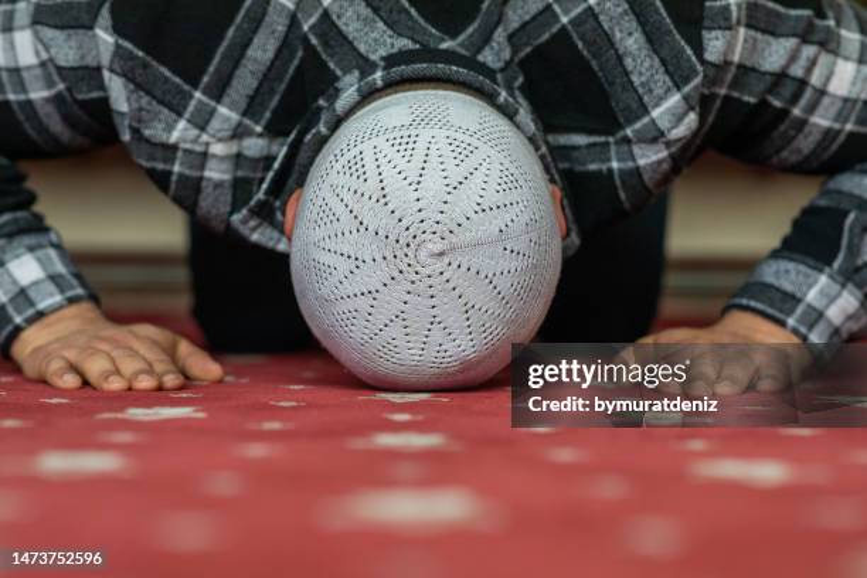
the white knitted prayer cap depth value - 4 feet
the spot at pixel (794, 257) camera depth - 4 feet
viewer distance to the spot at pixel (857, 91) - 4 feet
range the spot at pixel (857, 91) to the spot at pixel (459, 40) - 1 foot
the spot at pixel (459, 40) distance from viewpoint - 4 feet
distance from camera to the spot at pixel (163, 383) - 4 feet
